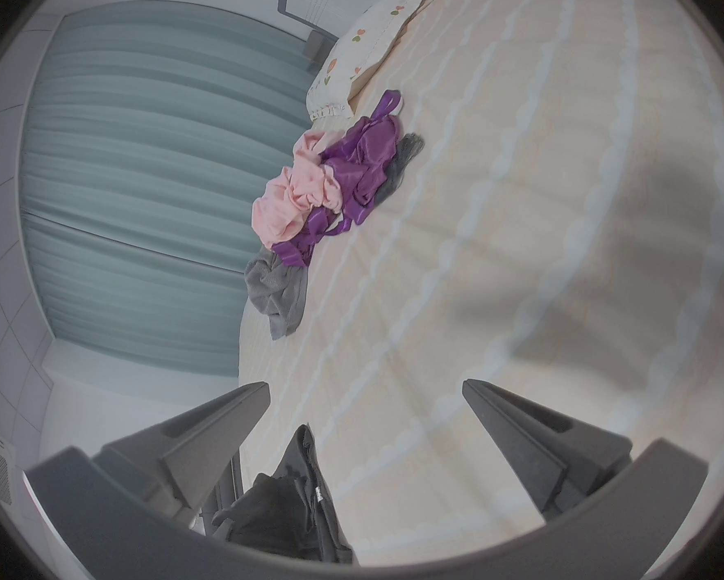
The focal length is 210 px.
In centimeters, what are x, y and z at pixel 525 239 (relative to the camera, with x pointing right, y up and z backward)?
(10.1, 3.0, -11.0)

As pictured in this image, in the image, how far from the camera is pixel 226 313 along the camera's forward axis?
1759 millimetres

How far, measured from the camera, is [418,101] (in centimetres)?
21.4

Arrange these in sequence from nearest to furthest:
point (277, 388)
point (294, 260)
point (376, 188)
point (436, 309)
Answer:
1. point (436, 309)
2. point (376, 188)
3. point (294, 260)
4. point (277, 388)

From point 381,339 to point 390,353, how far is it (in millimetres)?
18

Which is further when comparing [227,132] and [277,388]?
[227,132]

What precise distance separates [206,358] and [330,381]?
8.219 feet

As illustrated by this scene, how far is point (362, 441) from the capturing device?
7.67 inches

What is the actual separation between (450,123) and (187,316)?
2.27 m

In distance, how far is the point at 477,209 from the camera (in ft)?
0.46

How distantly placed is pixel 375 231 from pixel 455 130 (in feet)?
0.46

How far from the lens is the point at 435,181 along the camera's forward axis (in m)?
0.18

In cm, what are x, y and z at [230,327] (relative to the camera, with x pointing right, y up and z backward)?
(-128.5, -37.7, -187.4)

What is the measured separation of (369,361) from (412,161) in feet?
0.72

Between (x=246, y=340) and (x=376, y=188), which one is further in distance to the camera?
(x=246, y=340)

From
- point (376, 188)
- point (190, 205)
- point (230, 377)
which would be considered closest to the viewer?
point (376, 188)

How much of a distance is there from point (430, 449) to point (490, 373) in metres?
0.08

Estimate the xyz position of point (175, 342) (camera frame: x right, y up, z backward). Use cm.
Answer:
(-190.5, -55.9, -171.6)

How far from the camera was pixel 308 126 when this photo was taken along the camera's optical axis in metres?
1.13

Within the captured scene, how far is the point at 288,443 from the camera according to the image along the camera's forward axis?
0.35 m

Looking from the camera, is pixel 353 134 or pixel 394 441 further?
pixel 353 134

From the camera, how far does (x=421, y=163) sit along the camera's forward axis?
0.653ft

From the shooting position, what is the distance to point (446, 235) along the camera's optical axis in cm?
16.2
